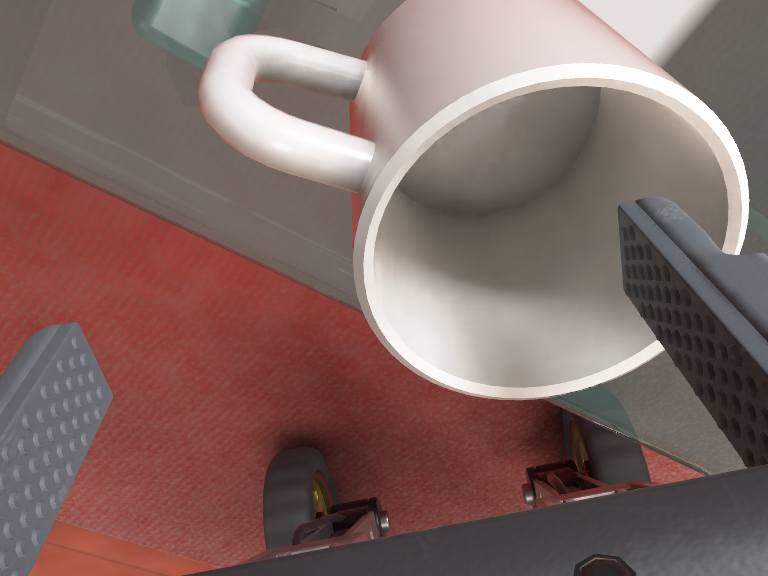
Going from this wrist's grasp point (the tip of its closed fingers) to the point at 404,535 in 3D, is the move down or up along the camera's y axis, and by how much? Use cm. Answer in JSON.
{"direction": "down", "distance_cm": 1.8}

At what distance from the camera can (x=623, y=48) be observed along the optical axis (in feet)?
0.461

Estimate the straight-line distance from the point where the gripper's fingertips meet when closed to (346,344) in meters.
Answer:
0.680

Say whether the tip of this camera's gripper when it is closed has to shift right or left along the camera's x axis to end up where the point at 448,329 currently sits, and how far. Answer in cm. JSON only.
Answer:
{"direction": "right", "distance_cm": 2.2}

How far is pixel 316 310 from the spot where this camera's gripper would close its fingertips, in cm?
64.9

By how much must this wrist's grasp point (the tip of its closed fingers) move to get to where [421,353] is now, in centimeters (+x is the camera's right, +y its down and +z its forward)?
(1.5, 1.1, 1.2)

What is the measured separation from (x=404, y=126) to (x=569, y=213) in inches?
3.58

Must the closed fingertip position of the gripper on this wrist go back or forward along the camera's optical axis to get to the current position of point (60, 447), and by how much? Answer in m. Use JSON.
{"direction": "back", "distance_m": 0.019}

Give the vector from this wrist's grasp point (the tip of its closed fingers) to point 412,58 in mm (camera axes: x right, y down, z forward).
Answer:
(13, -53, 6)

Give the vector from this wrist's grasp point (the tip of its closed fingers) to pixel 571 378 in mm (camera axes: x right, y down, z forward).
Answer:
(50, 18, 18)

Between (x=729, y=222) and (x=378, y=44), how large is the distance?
0.310 feet

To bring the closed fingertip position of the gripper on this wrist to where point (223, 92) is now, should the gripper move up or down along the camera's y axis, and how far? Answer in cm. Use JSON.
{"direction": "up", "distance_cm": 4.2}

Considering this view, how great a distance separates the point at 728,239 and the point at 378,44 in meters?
0.096

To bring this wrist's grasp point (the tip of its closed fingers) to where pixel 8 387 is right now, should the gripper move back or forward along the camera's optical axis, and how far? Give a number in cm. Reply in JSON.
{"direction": "back", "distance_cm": 2.1}

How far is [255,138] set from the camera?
141 millimetres

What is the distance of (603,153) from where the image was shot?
0.208m

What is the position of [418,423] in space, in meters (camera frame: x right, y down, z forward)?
(0.043, 0.168, 0.913)

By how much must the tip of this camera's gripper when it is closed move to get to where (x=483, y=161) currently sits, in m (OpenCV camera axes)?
(0.036, -0.041, 0.068)

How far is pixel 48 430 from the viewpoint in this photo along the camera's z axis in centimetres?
13.2

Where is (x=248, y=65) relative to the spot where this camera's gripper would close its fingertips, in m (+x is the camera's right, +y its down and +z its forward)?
(-0.023, -0.052, 0.007)
